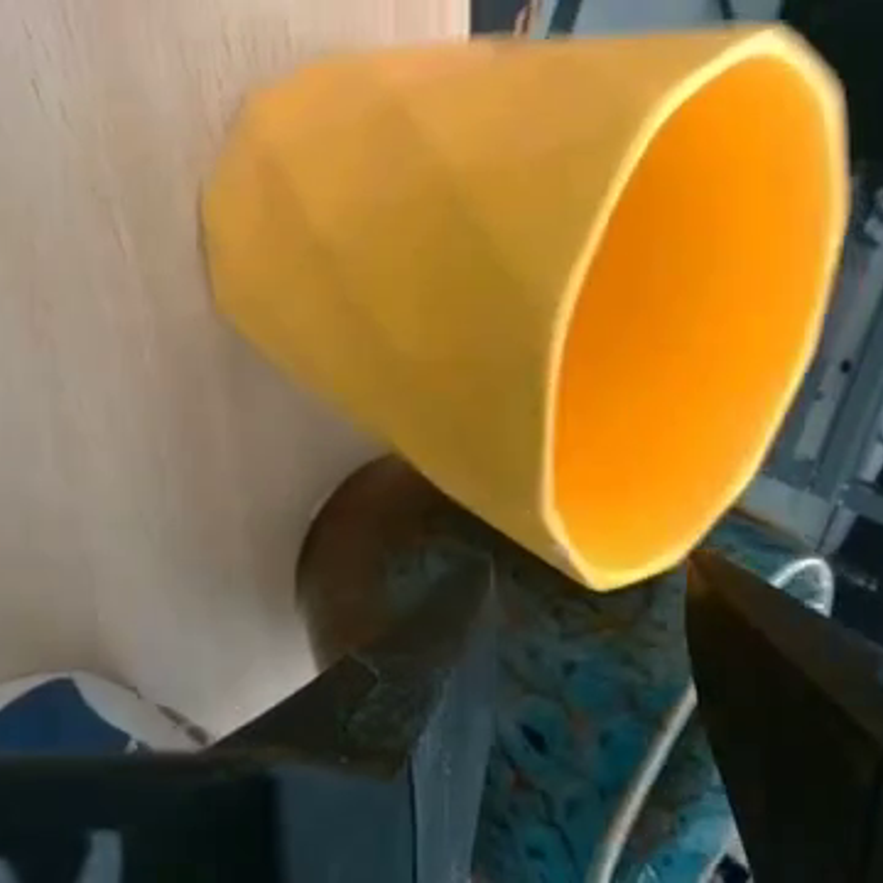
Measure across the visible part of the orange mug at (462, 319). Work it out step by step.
Real size ≈ 12.0 cm
Edge pixels: (238, 331), (826, 300)
Apparent size = √((826 − 238)² + (331 − 300)²) = 589 px
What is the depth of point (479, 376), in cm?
11.4
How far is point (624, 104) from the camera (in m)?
0.104
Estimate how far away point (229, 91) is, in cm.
15.3
